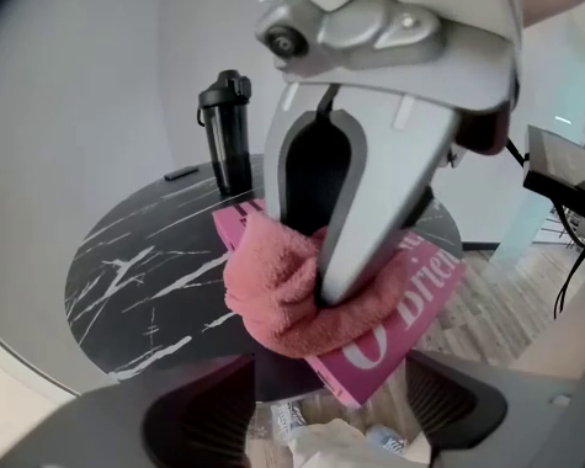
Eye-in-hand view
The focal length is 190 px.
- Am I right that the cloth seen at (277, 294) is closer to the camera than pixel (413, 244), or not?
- yes
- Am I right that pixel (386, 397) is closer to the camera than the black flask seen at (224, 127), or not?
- no
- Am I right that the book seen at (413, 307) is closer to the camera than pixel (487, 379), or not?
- no
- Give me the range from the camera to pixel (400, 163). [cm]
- ~7 centimeters
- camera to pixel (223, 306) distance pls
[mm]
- ~153 millimeters
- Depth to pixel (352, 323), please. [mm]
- ~97 millimeters
